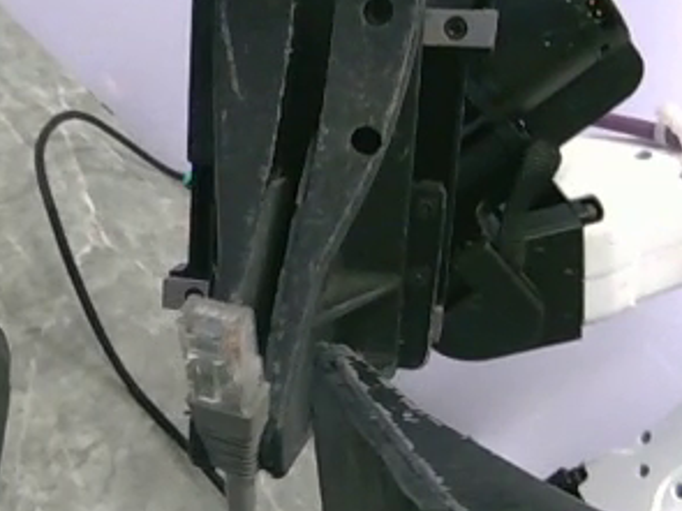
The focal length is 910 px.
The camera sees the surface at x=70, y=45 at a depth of 87.6 cm.
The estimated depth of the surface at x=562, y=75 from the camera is 30.8 cm.
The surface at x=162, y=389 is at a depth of 57.9 cm.
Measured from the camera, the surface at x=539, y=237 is 34.0 cm away.
